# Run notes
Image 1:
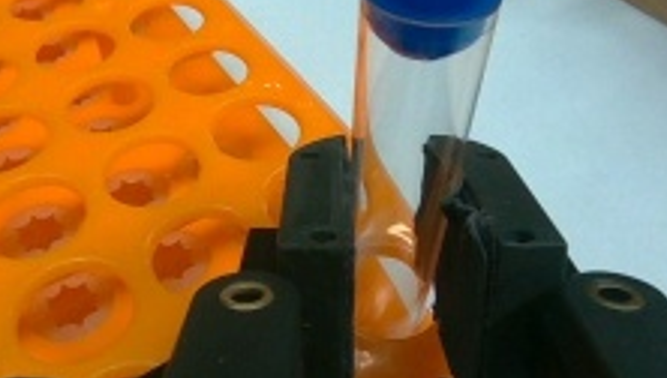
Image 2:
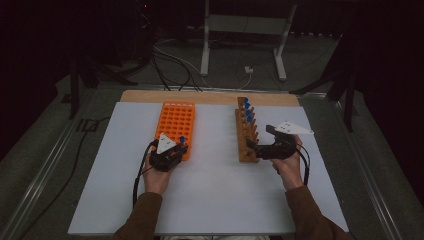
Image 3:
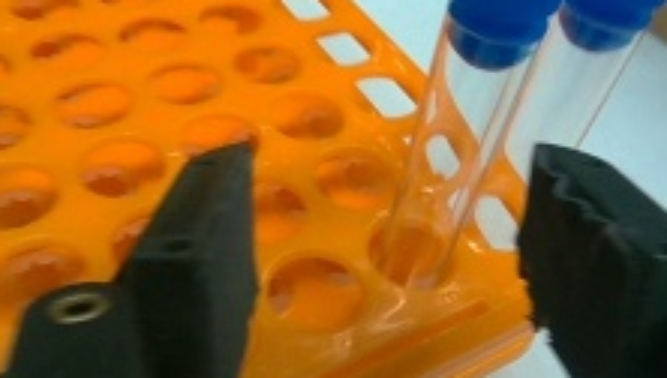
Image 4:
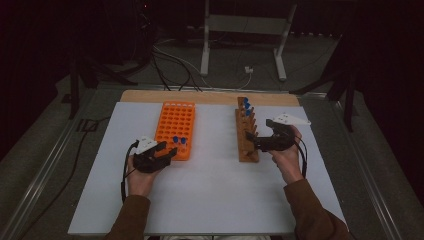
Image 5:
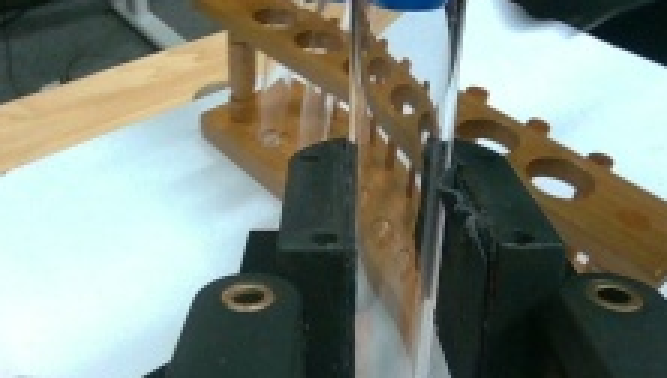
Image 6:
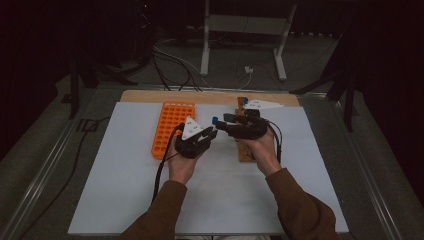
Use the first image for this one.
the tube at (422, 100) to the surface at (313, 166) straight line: 2.3 cm
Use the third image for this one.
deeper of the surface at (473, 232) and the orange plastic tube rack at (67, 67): the orange plastic tube rack at (67, 67)
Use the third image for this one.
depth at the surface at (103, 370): 6.1 cm
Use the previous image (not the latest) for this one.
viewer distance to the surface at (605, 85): 43.9 cm
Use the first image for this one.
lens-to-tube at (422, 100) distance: 7.3 cm
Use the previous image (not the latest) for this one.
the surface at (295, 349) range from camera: 6.3 cm
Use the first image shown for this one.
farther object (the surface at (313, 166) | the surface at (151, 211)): the surface at (151, 211)
